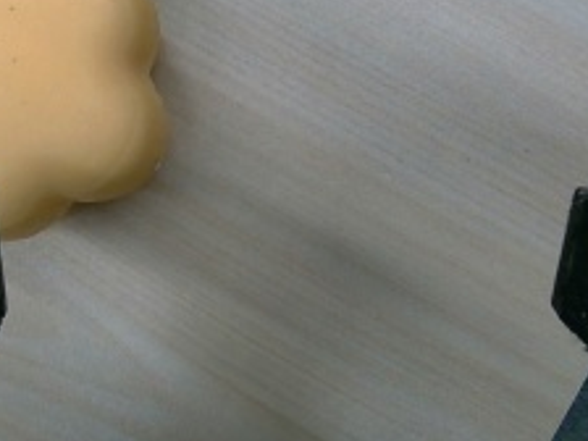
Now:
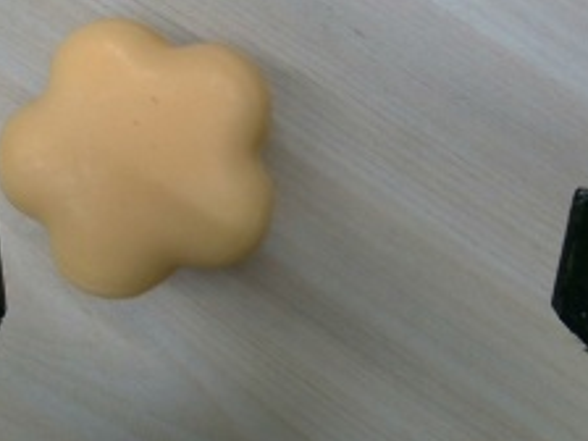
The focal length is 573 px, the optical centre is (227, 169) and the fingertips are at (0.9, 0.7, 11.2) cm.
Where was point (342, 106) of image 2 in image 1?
[245, 23]
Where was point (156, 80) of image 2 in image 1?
out of view
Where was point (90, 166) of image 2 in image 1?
out of view
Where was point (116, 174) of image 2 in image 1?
out of view
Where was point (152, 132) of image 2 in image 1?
[12, 45]
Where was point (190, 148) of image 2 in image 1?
[54, 59]
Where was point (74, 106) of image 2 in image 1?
out of view
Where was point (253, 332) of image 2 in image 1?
[170, 277]
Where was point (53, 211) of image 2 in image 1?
out of view
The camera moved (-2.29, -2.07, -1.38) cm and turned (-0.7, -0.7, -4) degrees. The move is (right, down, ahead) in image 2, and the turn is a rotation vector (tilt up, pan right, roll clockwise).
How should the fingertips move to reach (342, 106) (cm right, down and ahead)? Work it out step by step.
In image 1: (245, 23)
Lens distortion: small
Without the rotation = (245, 23) rotated by (0.7, 0.7, 4) degrees = (262, 17)
Parallax in y = 17 - 106 = -89 px
Pixels from centre = 17 - 169 = -152 px
Depth = (focal length * move down - pixels from centre * move ahead) / parallax = (573 * (-2.07) - (-152) * (-1.38)) / (-89) = (-1186.11 - 209.76) / (-89) = -1395.87 / (-89) = 15.7 cm
Right of the camera = (x - centre x) * depth / focal length = (342 - 227) * 15.7 / 573 = 3.2 cm
Down from the camera = (y - centre y) * depth / focal length = (106 - 169) * 15.7 / 573 = -1.7 cm
From the fingertips = (right, down, depth) - fingertips = (3.2, -1.7, 15.7) - (0.9, 0.7, 11.2) = (2.3, -2.4, 4.5) cm
Between the fingers? no
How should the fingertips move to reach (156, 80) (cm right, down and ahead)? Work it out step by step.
In image 1: out of view, so can't triangulate
Depth ~ 12.9 cm
Right of the camera = (x - centre x) * depth / focal length = (156 - 227) * 12.9 / 573 = -1.6 cm
Down from the camera = (y - centre y) * depth / focal length = (80 - 169) * 12.9 / 573 = -2.0 cm
From the fingertips = (right, down, depth) - fingertips = (-1.6, -2.0, 12.9) - (0.9, 0.7, 11.2) = (-2.5, -2.7, 1.7) cm
Between the fingers? no
